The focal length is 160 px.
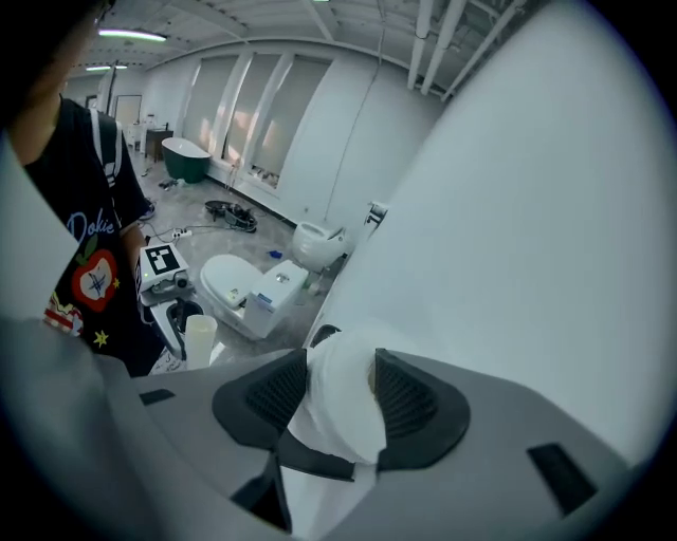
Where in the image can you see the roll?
[340, 408]

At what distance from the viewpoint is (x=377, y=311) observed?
32.8cm

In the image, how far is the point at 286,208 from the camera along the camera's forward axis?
2227 mm

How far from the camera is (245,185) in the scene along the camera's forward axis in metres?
2.24

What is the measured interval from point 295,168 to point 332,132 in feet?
2.25

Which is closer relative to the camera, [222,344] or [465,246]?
[465,246]

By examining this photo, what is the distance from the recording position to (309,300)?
1474 millimetres

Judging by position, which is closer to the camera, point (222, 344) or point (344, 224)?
point (222, 344)

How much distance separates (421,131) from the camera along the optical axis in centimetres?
136.5

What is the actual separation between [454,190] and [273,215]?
2.41 m

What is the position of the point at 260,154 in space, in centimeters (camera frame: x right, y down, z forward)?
(-121.4, -176.7, 199.6)

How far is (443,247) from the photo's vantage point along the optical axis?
0.715 feet

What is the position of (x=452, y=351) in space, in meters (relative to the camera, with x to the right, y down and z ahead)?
(0.101, 0.073, 0.118)

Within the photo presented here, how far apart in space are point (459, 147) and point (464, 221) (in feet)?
1.15

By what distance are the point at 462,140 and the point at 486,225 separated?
16.65 inches

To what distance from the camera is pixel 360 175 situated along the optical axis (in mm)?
1804

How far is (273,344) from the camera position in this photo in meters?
1.06

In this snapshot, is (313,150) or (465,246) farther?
(313,150)
